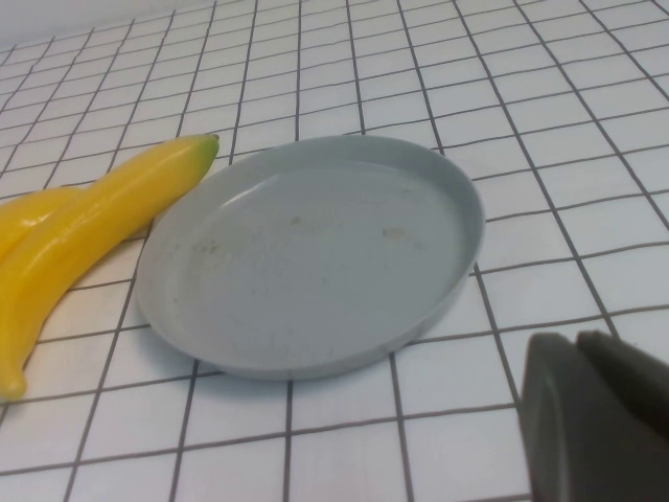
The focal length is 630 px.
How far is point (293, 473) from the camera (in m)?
0.249
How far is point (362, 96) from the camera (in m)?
0.473
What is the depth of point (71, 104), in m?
0.565
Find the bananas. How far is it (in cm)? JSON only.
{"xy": [94, 225], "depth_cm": 35.2}
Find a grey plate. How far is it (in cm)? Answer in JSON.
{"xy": [314, 251], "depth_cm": 34.4}
